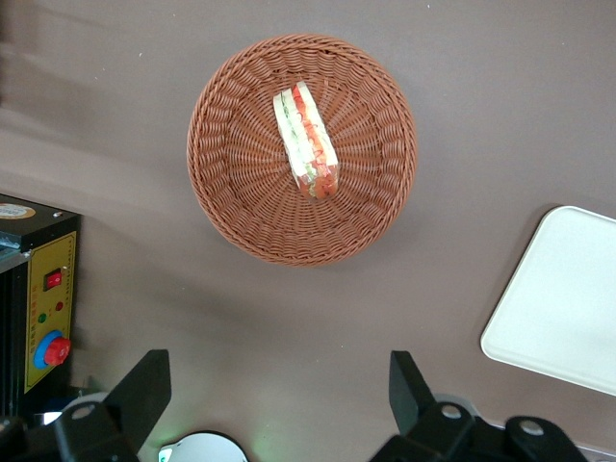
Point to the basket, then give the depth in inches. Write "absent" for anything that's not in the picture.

(231, 231), 19.9 inches

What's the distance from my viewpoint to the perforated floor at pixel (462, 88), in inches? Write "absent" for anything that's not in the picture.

absent

